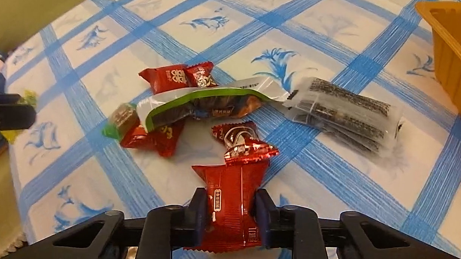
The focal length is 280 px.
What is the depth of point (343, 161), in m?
0.19
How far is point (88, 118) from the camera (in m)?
0.25
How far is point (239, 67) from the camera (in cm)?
25.8
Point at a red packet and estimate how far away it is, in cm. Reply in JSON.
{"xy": [232, 230], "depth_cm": 12.7}
